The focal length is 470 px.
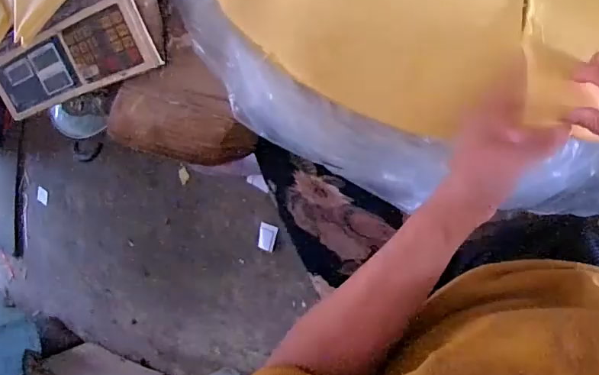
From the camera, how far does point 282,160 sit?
0.522 m

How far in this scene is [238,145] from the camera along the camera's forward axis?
516 mm

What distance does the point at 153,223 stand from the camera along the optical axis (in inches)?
42.14

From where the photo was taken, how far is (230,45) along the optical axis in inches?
18.09

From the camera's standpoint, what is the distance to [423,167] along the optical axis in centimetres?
40.9

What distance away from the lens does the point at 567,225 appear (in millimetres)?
428
